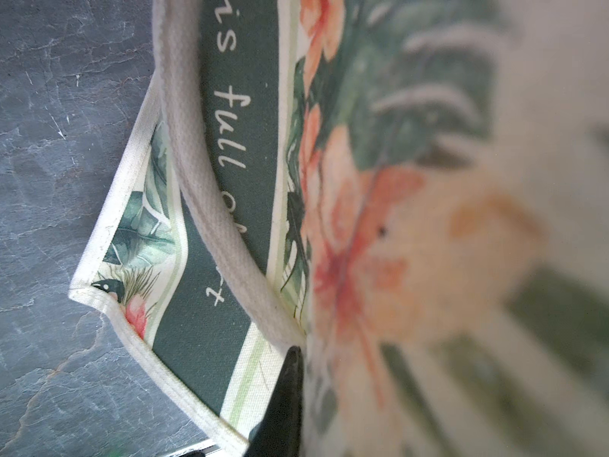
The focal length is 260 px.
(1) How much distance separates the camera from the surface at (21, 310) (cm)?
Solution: Relative to the camera, the surface at (21, 310) sits at a depth of 23.1 cm.
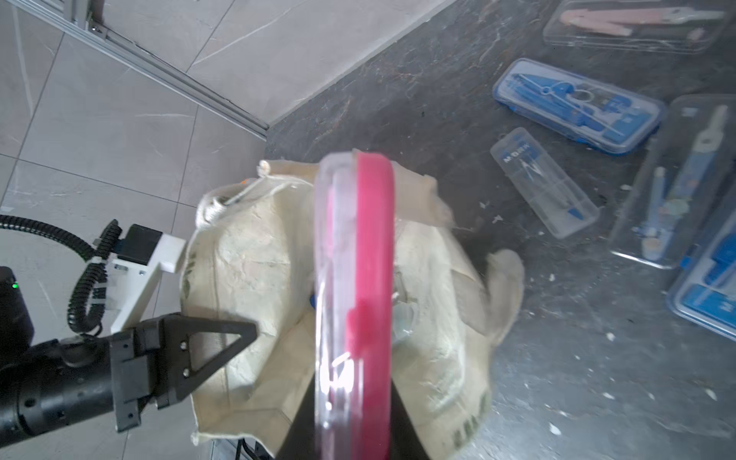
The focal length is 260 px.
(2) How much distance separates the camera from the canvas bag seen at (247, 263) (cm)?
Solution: Relative to the camera, the canvas bag seen at (247, 263) sits at a depth of 25.9 cm.
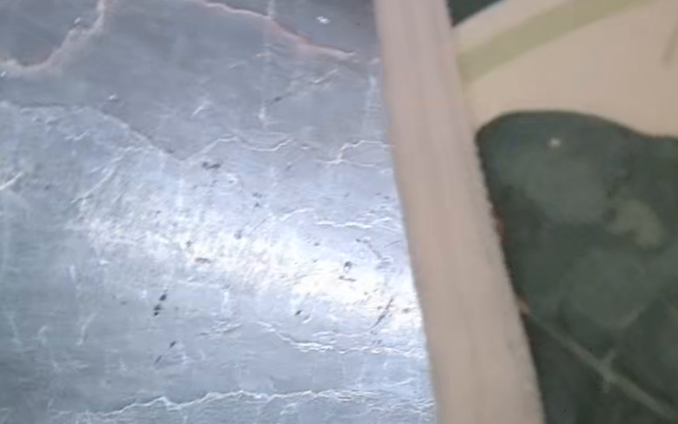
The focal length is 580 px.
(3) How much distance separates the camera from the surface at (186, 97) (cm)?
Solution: Relative to the camera, the surface at (186, 97) sits at a depth of 23.9 cm.
